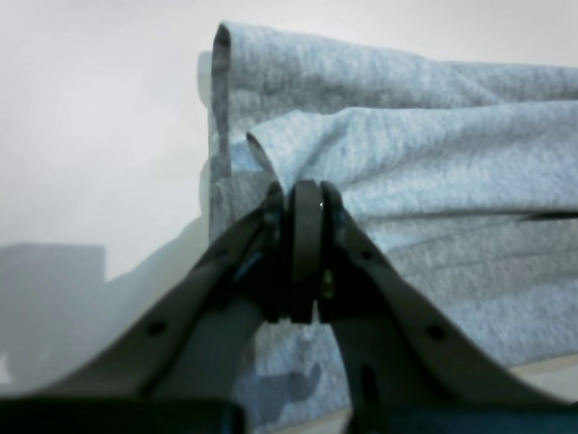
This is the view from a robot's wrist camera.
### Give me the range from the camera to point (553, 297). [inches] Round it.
8 inches

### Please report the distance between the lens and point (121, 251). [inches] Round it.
6 inches

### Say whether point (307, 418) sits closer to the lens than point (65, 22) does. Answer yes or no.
no

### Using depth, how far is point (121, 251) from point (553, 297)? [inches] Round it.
11 inches

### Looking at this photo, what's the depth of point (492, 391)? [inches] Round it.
2 inches

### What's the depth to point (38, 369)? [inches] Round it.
6 inches

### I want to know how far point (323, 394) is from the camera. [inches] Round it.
7 inches

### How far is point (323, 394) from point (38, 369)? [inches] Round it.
5 inches

